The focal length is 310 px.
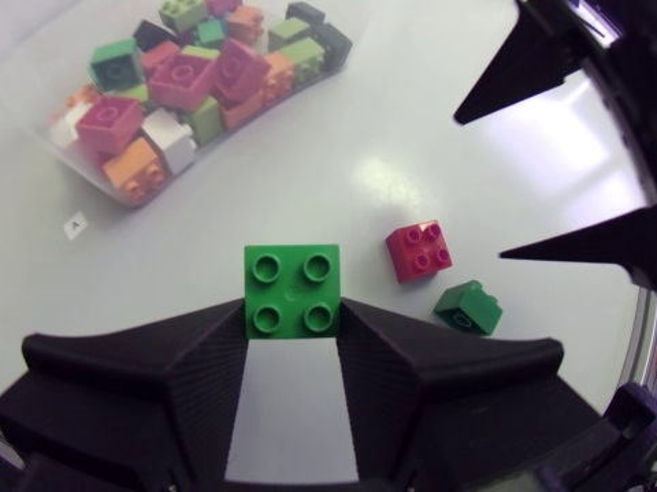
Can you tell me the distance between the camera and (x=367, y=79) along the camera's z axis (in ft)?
0.808

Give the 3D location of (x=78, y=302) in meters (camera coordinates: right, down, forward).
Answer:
(-0.158, 0.041, 0.150)

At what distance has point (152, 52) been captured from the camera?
93 mm

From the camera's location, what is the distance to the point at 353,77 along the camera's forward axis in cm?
24.4

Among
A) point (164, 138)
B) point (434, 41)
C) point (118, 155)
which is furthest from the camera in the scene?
point (434, 41)

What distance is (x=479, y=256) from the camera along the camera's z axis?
213mm

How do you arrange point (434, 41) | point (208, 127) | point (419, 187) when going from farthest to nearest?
point (434, 41) → point (419, 187) → point (208, 127)

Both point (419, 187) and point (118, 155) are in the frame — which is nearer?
point (118, 155)

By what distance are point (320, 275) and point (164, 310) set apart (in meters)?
0.117

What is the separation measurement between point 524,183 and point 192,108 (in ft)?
0.923

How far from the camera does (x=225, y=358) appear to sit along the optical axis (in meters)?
0.074

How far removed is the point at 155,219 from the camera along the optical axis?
0.579 ft

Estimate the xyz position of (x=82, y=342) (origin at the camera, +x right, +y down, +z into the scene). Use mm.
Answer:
(-43, 19, 41)

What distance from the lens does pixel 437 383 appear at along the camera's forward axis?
0.040 meters

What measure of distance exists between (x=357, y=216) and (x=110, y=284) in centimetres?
16.8

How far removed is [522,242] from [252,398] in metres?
0.234

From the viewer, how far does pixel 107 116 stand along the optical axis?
0.337 feet

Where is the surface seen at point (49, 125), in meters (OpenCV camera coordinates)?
(-0.108, -0.046, 0.077)

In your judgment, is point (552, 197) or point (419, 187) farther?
point (552, 197)

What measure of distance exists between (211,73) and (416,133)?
168mm

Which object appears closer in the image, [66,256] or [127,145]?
[127,145]

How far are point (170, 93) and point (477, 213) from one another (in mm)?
224

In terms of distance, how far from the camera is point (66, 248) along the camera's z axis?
15.7 centimetres
